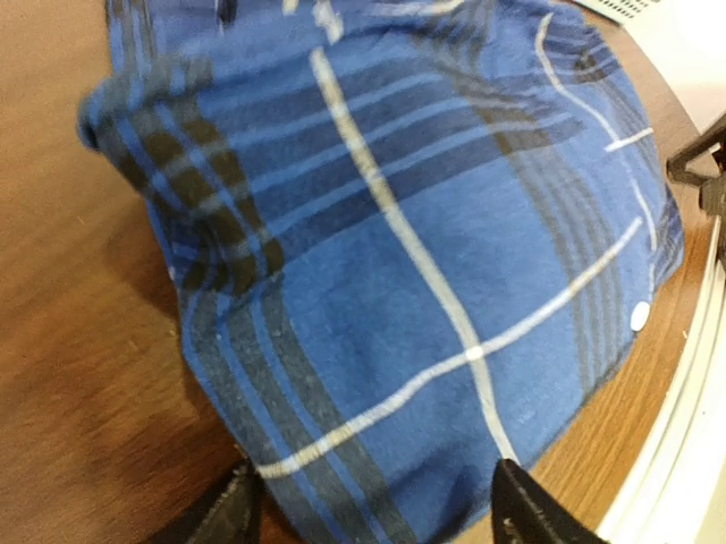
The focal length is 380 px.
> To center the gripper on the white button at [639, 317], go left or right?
Right
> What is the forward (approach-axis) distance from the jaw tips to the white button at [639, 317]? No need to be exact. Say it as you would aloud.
Six centimetres
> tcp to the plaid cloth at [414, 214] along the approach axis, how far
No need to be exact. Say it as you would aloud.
Three centimetres
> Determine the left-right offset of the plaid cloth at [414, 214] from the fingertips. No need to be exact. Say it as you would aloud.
Right by one centimetre
